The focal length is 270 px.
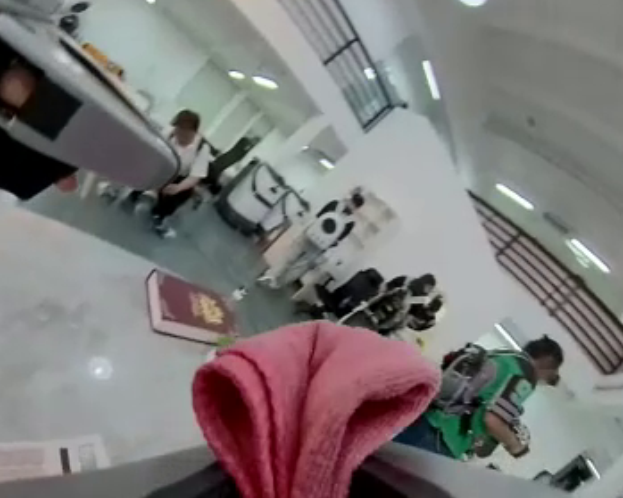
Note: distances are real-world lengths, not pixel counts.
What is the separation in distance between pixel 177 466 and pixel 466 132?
7.234m

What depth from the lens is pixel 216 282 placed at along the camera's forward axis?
8.162 ft

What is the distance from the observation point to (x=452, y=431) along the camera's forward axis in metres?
1.063

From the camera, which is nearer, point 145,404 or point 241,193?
point 145,404

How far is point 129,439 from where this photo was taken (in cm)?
26.9

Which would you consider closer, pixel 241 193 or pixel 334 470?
pixel 334 470

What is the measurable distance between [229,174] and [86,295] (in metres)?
4.141

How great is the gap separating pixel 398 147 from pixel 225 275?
332.5 centimetres

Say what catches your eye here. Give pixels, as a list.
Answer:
- pink cloth (304, 429)
- tabletop (4, 322)

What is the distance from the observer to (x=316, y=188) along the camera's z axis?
184.99 inches

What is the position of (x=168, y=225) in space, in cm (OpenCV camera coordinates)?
(-136.8, -25.9, 244.3)

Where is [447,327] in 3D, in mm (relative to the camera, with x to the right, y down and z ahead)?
(1685, 918, 3015)

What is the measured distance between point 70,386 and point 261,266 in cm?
359.2

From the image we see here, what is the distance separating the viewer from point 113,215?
6.480 ft

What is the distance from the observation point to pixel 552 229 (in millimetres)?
4816

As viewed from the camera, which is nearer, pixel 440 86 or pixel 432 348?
pixel 432 348

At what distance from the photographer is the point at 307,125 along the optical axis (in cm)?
456.7

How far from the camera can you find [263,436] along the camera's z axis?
0.061 metres
